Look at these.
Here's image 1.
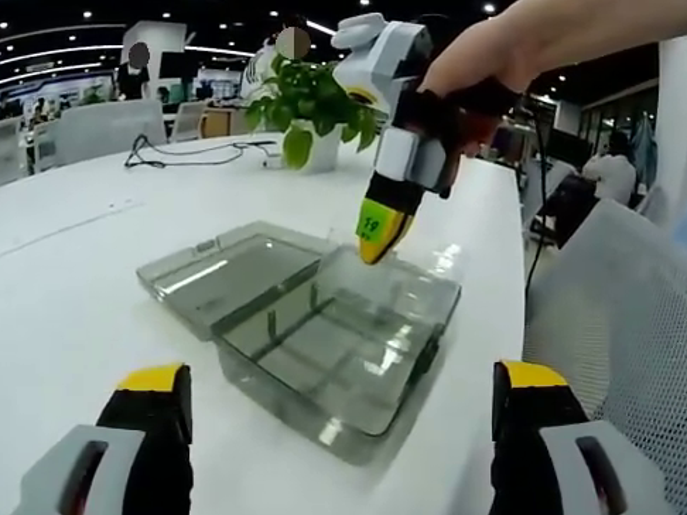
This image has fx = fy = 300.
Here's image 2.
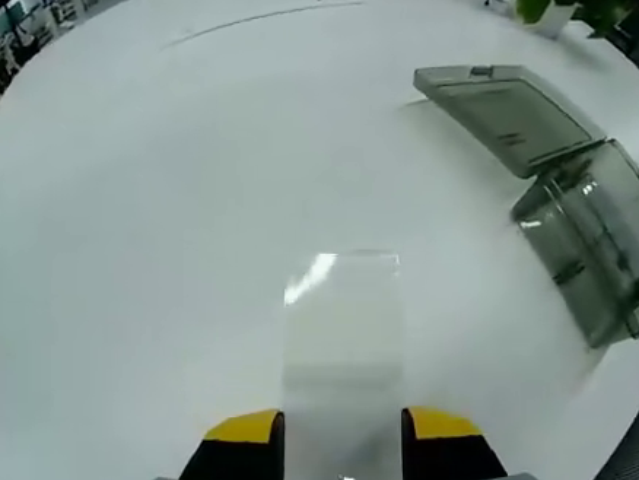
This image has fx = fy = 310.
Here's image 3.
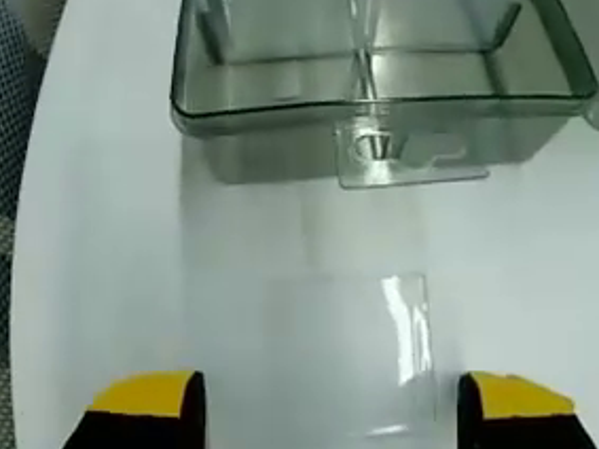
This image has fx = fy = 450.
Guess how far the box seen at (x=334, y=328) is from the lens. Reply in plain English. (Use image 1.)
Seen from the camera, the box seen at (x=334, y=328) lies at a depth of 9.5 inches.
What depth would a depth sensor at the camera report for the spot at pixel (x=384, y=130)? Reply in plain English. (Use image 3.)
The distance between the lens and the spot at pixel (x=384, y=130) is 4.1 inches.
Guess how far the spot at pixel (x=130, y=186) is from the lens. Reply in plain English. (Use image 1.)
Seen from the camera, the spot at pixel (x=130, y=186) lies at a depth of 19.4 inches.
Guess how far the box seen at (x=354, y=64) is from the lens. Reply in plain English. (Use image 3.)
The distance from the camera to the box seen at (x=354, y=64) is 6.2 inches.
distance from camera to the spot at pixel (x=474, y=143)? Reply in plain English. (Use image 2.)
The distance from the camera to the spot at pixel (x=474, y=143) is 8.2 inches.
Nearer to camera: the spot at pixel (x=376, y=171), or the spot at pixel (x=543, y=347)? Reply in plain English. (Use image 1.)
Out of the spot at pixel (x=376, y=171) and the spot at pixel (x=543, y=347), closest to the camera is the spot at pixel (x=376, y=171).
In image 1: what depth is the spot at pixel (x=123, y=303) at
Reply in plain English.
The spot at pixel (x=123, y=303) has a depth from the camera of 8.5 inches.
